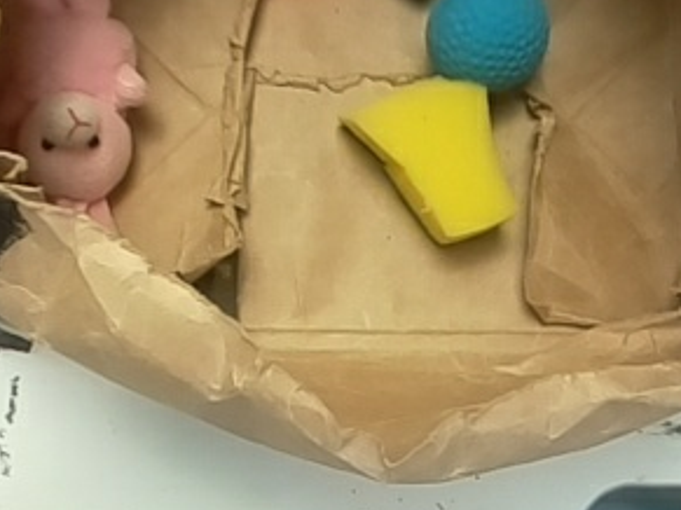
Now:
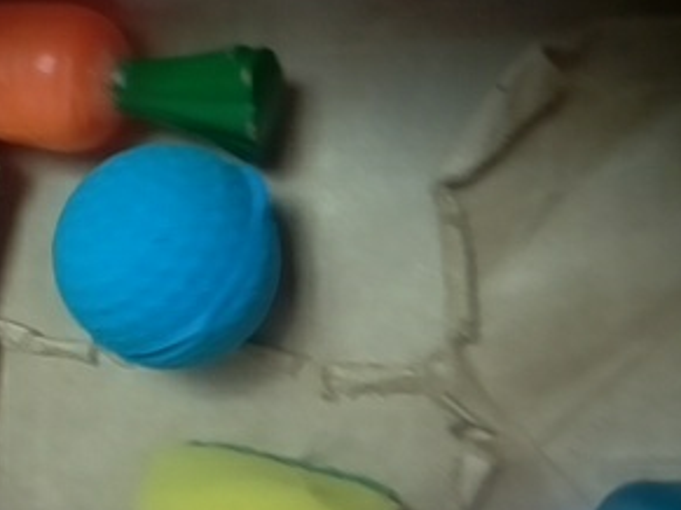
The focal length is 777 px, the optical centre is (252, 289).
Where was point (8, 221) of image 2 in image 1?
[256, 7]
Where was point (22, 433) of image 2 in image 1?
[271, 133]
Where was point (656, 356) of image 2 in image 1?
[624, 73]
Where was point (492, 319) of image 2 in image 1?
[548, 55]
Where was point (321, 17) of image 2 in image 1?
out of view
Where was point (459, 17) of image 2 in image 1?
out of view
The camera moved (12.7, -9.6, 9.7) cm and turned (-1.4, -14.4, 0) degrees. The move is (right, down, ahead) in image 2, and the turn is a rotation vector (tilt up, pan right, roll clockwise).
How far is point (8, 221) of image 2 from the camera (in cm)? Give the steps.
In image 1: (256, 7)
Lens distortion: small
With the camera's turn undone = (256, 7) rotated by (1.4, 14.4, 0) degrees = (457, -25)
Parallax in x = 457 − 8 = 449 px
Pixels from centre = 457 − 252 = 205 px
Depth = (focal length × move right − pixels from centre × move ahead) ÷ parallax = (777 × 12.7 − 205 × 9.7) ÷ 449 = (9867.9 − 1988.5) ÷ 449 = 7879.4 ÷ 449 = 17.5 cm
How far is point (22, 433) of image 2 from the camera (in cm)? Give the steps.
In image 1: (271, 133)
Lens distortion: small
With the camera's turn undone = (271, 133) rotated by (1.4, 14.4, 0) degrees = (473, 107)
Parallax in x = 473 − 22 = 451 px
Pixels from centre = 473 − 252 = 221 px
Depth = (focal length × move right − pixels from centre × move ahead) ÷ parallax = (777 × 12.7 − 221 × 9.7) ÷ 451 = (9867.9 − 2143.7) ÷ 451 = 7724.2 ÷ 451 = 17.1 cm
